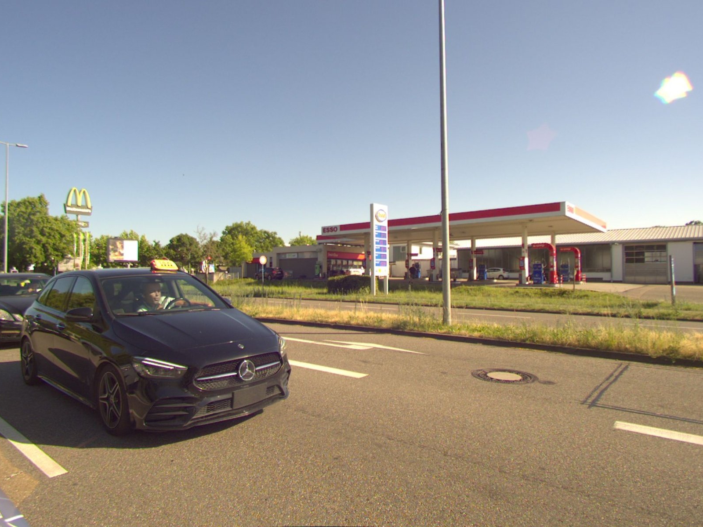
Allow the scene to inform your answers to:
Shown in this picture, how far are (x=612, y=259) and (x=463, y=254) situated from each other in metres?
18.2

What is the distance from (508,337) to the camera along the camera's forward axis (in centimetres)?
862

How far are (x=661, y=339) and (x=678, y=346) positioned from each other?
0.25 m

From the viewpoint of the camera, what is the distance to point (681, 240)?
4646 cm

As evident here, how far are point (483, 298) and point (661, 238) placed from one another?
103ft

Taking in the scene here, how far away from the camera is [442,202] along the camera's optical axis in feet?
32.5

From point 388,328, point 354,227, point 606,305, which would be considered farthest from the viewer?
point 354,227

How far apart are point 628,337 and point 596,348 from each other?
21.8 inches

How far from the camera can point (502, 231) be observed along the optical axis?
43226 millimetres

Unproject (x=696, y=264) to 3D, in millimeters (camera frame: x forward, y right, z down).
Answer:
(46208, 34576, 109)

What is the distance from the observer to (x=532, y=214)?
32967mm

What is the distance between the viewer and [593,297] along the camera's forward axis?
27.1m

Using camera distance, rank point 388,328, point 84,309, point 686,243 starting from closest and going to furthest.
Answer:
point 84,309, point 388,328, point 686,243

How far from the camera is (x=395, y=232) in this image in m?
42.8

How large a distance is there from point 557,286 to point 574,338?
97.7 ft

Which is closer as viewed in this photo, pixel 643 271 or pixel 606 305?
pixel 606 305

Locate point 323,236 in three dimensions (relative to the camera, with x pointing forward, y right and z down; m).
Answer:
(45.73, -3.01, -2.68)

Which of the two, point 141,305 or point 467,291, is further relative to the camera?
point 467,291

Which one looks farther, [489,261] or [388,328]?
[489,261]

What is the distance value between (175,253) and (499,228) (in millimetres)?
53870

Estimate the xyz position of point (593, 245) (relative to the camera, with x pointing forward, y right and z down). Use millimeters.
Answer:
(51513, 27391, -2005)

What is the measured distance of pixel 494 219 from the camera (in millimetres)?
34725

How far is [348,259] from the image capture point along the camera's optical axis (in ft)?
194
